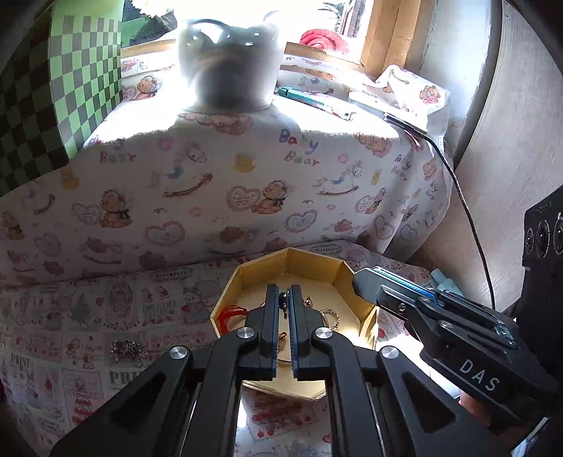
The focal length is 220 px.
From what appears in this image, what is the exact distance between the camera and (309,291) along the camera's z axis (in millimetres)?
202

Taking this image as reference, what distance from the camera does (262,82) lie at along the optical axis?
0.125 metres

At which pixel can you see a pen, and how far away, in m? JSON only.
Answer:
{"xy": [317, 102], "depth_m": 0.165}

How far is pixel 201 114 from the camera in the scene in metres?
0.117

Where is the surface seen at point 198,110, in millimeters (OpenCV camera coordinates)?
(-54, -82, 119)

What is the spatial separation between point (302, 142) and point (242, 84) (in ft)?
0.194

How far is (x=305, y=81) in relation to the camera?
0.200 meters

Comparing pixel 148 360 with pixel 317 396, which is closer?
pixel 317 396

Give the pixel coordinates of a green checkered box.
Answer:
(42,105)

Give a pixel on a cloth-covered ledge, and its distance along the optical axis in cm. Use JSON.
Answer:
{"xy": [246, 176], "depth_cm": 15.6}

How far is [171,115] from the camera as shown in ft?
0.368

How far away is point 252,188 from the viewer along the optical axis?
0.167m

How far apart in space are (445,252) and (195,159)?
34.1 centimetres

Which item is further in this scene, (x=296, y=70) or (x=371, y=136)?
(x=296, y=70)

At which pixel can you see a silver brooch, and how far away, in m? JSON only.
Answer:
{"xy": [124, 349], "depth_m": 0.132}

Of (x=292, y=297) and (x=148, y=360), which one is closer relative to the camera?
(x=292, y=297)

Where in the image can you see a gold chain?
(331, 318)

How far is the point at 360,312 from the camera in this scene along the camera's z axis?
176 mm

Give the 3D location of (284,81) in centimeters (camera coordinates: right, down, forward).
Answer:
(0.5, -16.6, 19.3)

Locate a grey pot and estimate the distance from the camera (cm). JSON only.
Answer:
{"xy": [229, 63], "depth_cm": 10.2}

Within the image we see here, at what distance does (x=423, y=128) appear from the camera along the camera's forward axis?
183 millimetres

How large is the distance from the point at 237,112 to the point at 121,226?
126 millimetres

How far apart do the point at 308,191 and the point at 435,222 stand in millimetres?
221
